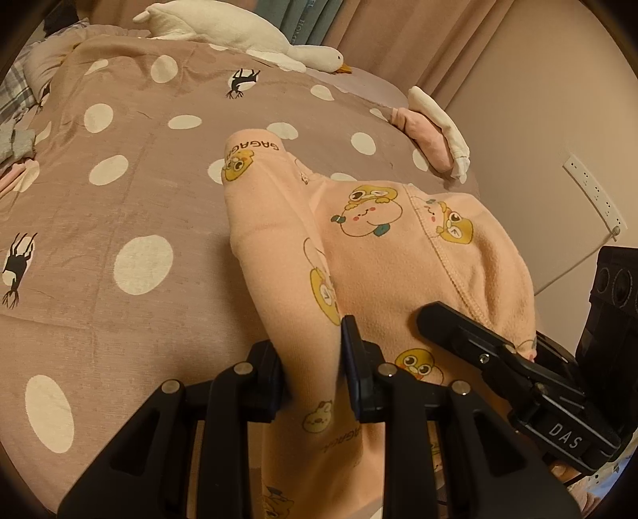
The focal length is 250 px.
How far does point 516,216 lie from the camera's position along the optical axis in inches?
33.10

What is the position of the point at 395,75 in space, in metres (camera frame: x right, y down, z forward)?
(0.424, -1.031, 1.029)

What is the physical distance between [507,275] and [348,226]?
97 mm

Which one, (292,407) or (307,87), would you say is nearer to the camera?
(292,407)

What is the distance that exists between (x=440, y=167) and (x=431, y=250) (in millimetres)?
611

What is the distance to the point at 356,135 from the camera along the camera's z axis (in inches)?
20.74

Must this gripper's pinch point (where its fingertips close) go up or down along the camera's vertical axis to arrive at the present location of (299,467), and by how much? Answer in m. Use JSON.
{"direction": "down", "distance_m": 0.052}

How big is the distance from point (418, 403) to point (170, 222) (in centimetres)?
27.0

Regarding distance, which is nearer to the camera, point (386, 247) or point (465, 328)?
point (465, 328)

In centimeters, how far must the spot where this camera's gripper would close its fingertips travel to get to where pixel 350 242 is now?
5.0

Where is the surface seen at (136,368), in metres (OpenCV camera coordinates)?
(-0.144, 0.085, 0.140)

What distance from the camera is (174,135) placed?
1.061ft

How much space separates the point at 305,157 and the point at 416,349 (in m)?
0.396

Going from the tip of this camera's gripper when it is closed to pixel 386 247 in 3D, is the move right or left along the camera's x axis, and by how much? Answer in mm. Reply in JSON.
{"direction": "right", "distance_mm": 37}

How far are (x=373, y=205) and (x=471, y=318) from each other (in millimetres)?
90

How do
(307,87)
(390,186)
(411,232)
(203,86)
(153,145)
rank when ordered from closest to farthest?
(411,232)
(390,186)
(153,145)
(203,86)
(307,87)

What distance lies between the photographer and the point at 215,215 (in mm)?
260

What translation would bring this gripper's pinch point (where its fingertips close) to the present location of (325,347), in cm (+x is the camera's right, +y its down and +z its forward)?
(0.3, -0.1, -4.0)

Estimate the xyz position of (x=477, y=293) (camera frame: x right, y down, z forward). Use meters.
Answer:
(0.078, 0.016, 0.103)

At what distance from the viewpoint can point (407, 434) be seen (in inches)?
1.97

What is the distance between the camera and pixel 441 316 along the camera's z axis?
100mm

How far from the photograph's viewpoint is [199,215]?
250 mm

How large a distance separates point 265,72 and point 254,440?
659mm

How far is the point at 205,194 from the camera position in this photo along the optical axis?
0.897 feet

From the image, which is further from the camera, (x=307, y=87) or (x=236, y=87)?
(x=307, y=87)

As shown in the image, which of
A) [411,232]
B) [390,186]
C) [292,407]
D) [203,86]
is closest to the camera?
[292,407]

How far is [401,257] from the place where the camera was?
0.125m
